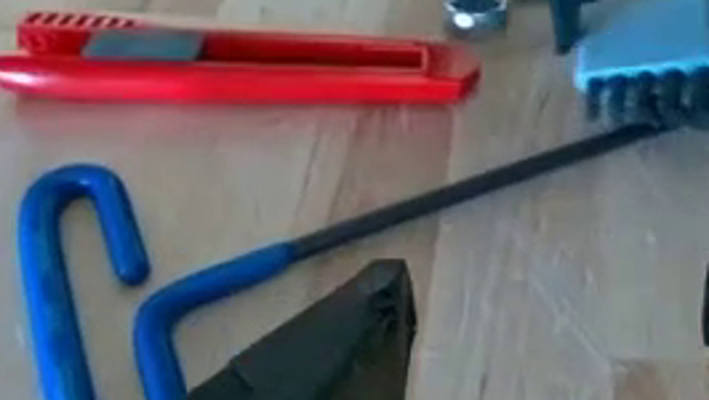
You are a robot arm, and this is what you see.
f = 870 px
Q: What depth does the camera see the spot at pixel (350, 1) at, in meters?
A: Around 0.309 meters.
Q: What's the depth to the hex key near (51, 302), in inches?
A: Approximately 8.8 inches.
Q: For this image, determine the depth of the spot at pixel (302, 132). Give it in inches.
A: Roughly 10.3 inches.
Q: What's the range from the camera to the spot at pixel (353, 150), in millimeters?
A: That's 255 millimeters.
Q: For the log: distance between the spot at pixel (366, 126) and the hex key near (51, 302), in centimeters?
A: Somewhere around 9.7 centimeters.
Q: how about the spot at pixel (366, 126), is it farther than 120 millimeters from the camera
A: Yes.
